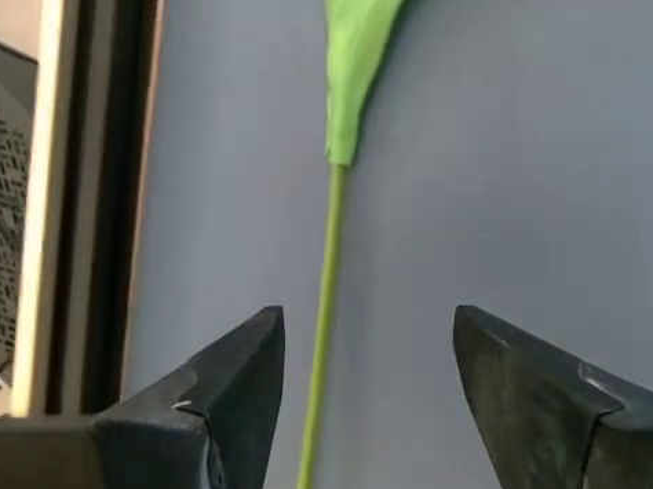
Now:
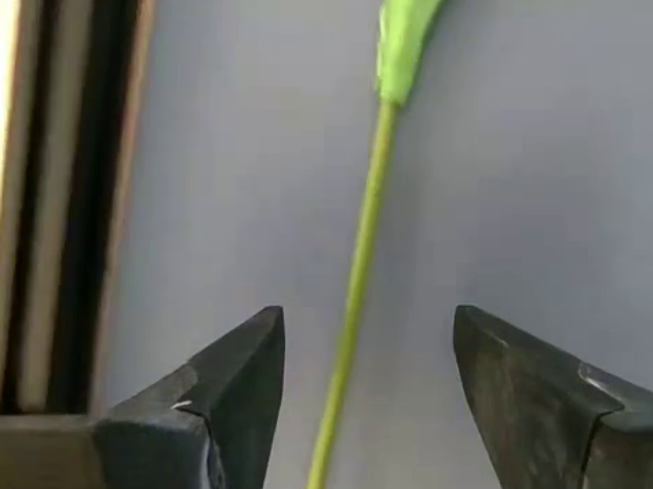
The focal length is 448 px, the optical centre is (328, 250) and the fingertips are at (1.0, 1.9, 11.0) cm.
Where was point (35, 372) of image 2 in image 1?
[71, 393]
